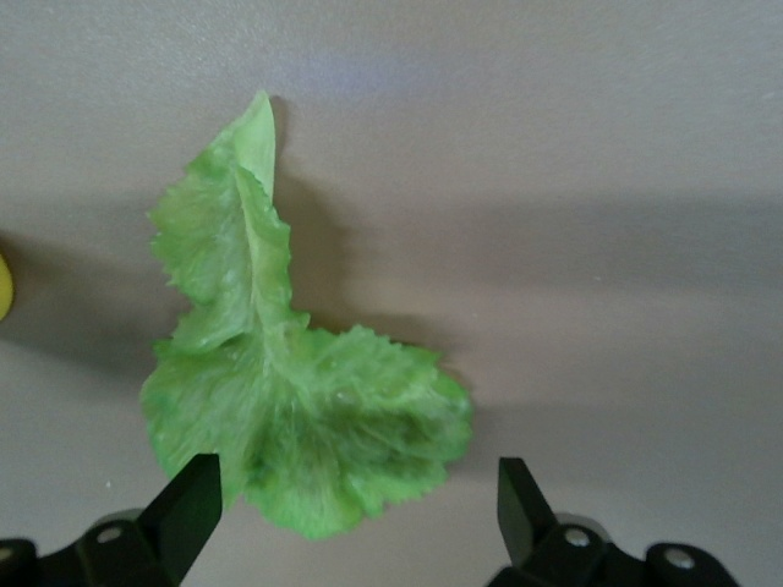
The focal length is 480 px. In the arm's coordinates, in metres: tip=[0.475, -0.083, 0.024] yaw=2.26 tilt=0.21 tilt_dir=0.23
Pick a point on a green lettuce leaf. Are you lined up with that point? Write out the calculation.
Green lettuce leaf: at (330, 427)
Where the gripper would land: (369, 439)
Gap right in the picture: about -0.015 m
Gap up in the picture: about 0.004 m
Picture right, in the arm's axes = (cos(yaw), sin(yaw)) = (cos(2.26), sin(2.26)) = (-0.636, 0.772)
Picture up, in the arm's axes = (-sin(yaw), cos(yaw)) = (-0.772, -0.636)
Move = gap right * picture right + gap up * picture up = -0.015 * (-0.636, 0.772) + 0.004 * (-0.772, -0.636) = (0.006, -0.014) m
Goal = tip + move = (0.475, -0.083) + (0.006, -0.014) = (0.481, -0.097) m
Distance to move = sqrt(0.006^2 + (-0.014)^2) = 0.015 m
Lined up (within 0.02 m)? 0.015 < 0.02, so yes
